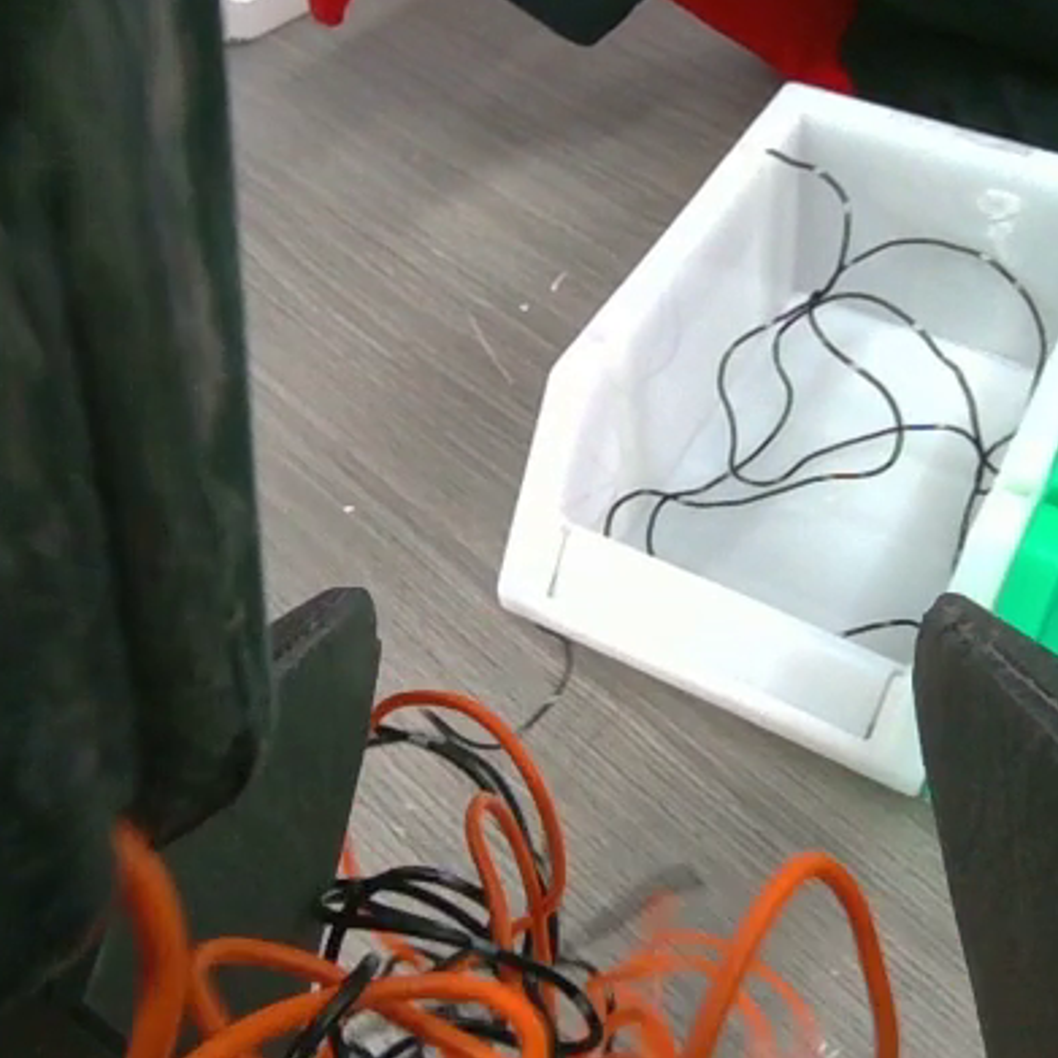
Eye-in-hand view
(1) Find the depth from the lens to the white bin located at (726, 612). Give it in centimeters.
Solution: 29.0 centimetres.
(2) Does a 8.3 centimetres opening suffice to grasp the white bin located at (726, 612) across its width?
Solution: No.
